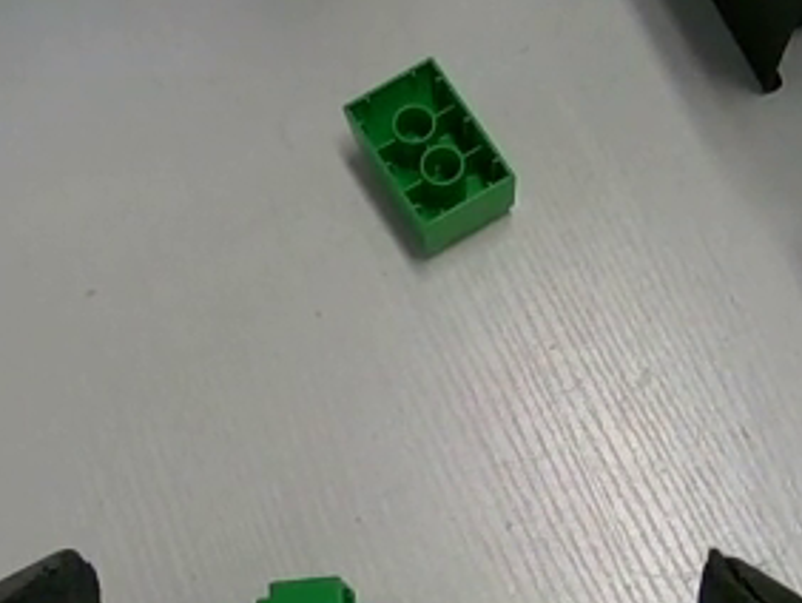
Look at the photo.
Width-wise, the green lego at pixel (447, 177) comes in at 3 centimetres.
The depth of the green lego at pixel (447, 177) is 34 centimetres.
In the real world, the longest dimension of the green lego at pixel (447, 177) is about 5 centimetres.
